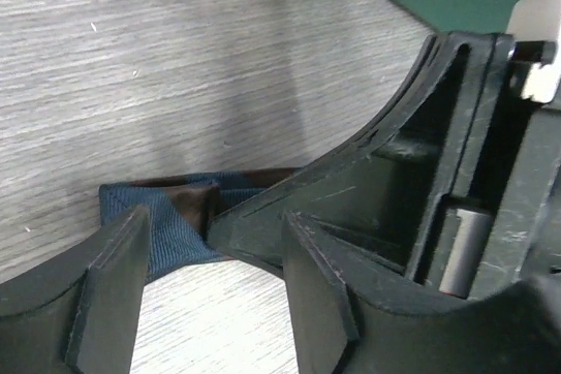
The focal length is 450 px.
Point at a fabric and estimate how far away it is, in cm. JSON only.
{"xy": [186, 198], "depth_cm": 18.3}
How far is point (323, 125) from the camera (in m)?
0.25
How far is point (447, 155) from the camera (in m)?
0.13
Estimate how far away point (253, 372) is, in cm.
22.1
